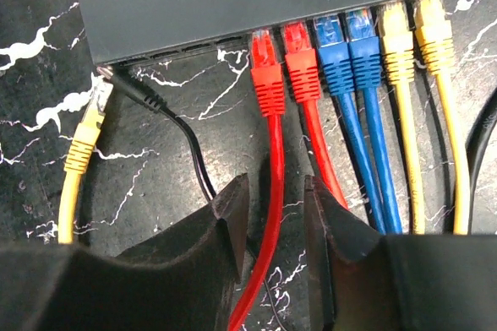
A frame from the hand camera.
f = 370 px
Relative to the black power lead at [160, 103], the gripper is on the right.
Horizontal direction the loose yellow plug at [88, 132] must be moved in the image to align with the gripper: right.
